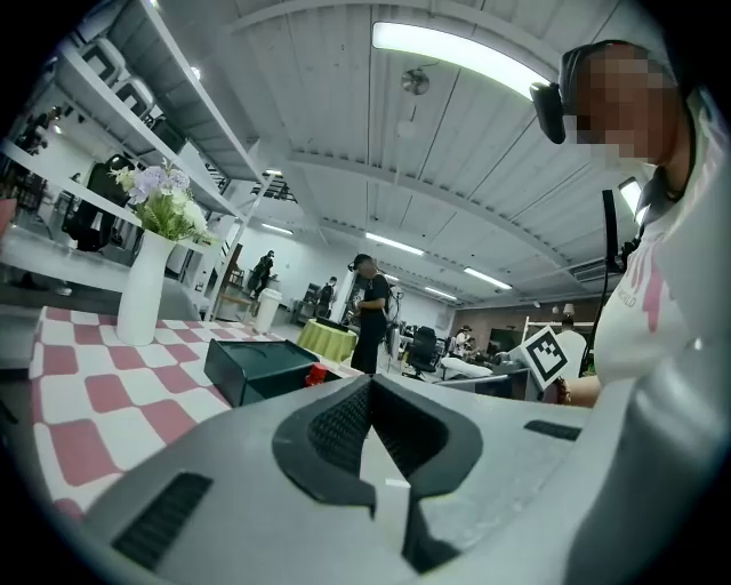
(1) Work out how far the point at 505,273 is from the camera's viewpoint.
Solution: The depth of the point at 505,273 is 3552 mm.
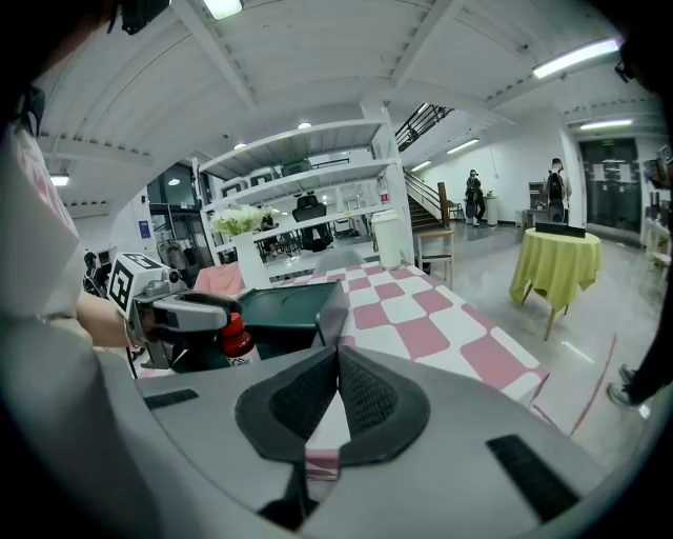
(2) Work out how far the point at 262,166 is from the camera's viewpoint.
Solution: The depth of the point at 262,166 is 1699 mm.
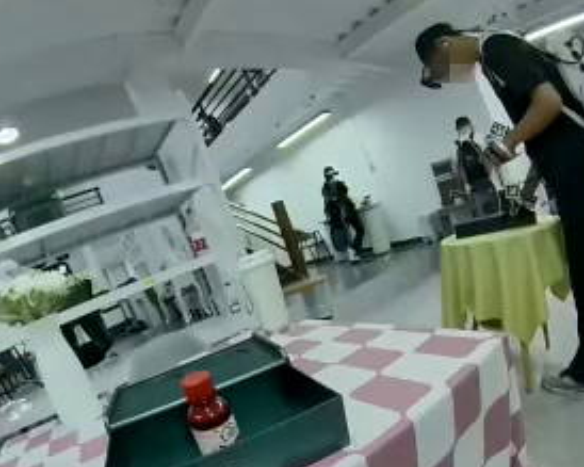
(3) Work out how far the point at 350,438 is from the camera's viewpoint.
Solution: The depth of the point at 350,438 is 291 mm.
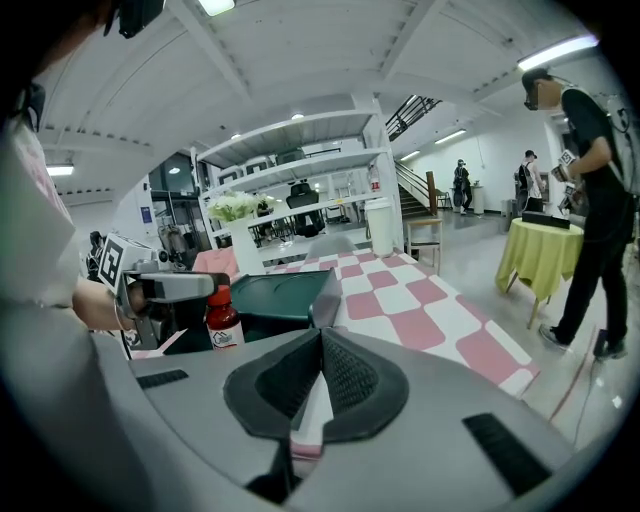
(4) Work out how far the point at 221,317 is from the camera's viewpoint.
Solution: The depth of the point at 221,317 is 160 mm.
